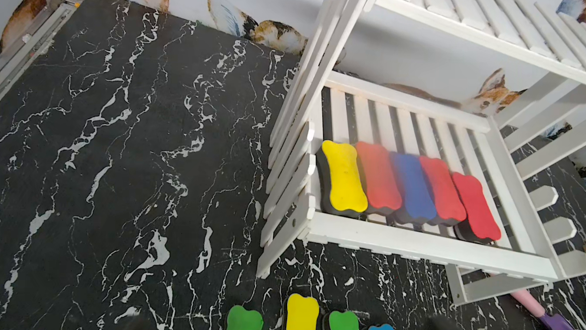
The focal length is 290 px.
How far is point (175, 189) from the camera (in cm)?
37.8
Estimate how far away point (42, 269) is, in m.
0.293
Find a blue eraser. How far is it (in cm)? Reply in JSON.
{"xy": [418, 211], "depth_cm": 27.4}
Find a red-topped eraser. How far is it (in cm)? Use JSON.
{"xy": [450, 209], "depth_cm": 28.8}
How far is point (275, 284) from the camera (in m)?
0.355
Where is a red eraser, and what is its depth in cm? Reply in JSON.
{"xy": [479, 217], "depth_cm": 29.4}
